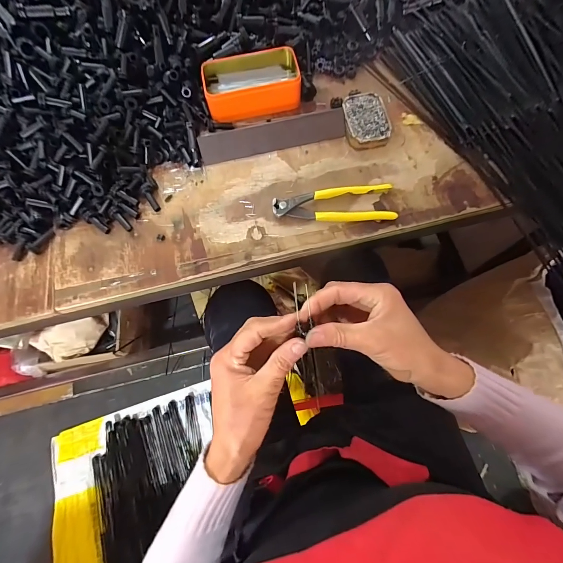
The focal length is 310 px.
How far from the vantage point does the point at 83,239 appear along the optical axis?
16.75 inches

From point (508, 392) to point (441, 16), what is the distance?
560 mm

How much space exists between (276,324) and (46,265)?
0.347 meters

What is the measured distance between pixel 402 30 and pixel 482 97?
7.20 inches

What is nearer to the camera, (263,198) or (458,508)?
(458,508)

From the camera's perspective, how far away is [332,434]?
462mm

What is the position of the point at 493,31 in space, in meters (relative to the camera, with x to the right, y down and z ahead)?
(0.320, -0.378, 0.462)

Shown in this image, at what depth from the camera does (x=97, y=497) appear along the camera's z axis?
946 millimetres

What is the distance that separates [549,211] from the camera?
0.397m

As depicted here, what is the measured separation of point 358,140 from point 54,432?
4.187 ft

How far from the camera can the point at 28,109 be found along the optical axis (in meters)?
0.404

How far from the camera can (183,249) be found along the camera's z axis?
41.8 cm

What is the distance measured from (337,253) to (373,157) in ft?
0.499

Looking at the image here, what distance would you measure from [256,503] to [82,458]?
886 mm

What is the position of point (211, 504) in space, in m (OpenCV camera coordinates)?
(-0.059, 0.189, 0.258)

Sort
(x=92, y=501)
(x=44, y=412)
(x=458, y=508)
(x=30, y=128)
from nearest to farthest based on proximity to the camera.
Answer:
(x=458, y=508) → (x=30, y=128) → (x=92, y=501) → (x=44, y=412)

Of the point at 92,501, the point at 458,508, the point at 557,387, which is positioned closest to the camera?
the point at 458,508

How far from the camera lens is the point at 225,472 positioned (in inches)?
10.12

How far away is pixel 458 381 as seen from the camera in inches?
10.45

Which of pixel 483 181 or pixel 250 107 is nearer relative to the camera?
pixel 483 181

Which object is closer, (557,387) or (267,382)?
(267,382)

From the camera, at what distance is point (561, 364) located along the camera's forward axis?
1.550 feet

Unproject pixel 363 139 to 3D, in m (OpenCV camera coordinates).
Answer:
(0.118, -0.203, 0.440)
